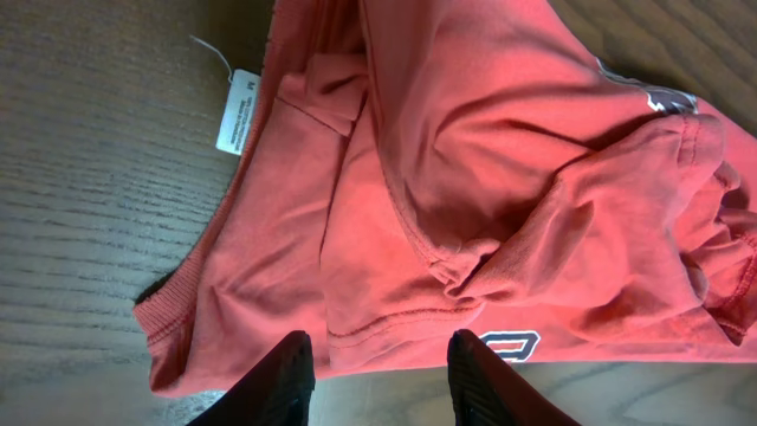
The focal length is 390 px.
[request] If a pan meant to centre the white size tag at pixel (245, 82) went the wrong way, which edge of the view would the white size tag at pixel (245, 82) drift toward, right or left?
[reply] left
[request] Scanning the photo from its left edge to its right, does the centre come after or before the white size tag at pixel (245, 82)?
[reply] after
